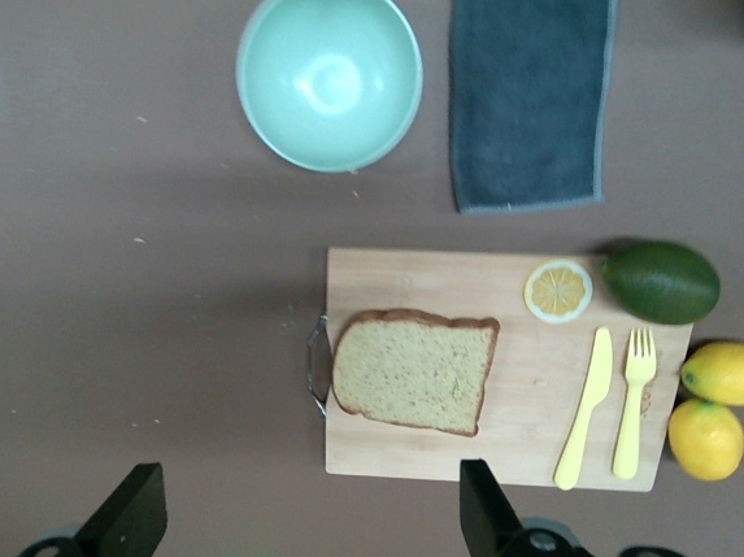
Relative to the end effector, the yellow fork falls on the right.
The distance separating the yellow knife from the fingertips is 38.7 cm.
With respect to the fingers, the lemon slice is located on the right.
